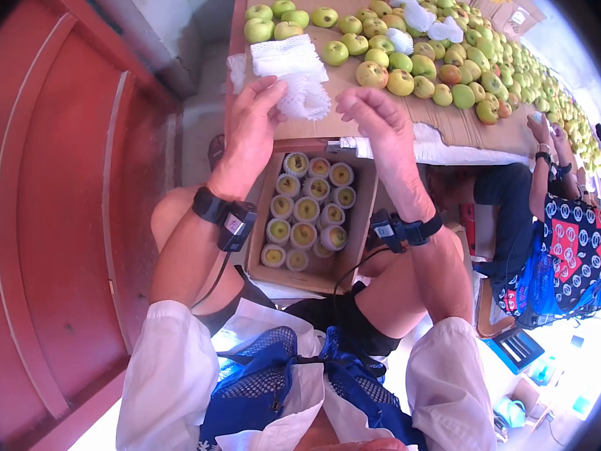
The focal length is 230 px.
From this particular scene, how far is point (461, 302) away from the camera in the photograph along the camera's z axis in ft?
0.887

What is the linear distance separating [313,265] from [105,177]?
27.03 inches

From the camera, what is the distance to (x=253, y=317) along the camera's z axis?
444 mm

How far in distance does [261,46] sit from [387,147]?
359 millimetres

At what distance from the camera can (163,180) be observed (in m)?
0.718

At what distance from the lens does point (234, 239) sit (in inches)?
11.07

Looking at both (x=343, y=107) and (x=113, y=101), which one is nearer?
(x=343, y=107)

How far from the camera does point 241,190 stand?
29.4cm

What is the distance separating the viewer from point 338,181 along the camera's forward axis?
2.355ft

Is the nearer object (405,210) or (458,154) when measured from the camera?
(405,210)

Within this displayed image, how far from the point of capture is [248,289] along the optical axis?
0.497 meters

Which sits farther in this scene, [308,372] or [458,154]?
[458,154]

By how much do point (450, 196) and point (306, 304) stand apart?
711mm

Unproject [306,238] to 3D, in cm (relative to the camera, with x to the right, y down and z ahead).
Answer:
(1.9, 4.0, 71.2)

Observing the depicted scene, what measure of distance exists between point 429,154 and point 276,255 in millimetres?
523

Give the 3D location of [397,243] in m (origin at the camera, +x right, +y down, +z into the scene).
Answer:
(0.152, 0.026, 0.335)

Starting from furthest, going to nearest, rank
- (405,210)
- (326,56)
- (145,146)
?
1. (145,146)
2. (326,56)
3. (405,210)

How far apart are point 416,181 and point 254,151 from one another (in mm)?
204

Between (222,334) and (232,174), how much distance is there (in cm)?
31.8

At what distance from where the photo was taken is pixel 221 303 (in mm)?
394

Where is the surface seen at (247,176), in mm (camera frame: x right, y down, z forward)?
(-68, -64, 288)

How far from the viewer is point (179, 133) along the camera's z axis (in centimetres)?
78.0

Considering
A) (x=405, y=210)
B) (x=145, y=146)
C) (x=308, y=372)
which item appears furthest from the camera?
(x=145, y=146)
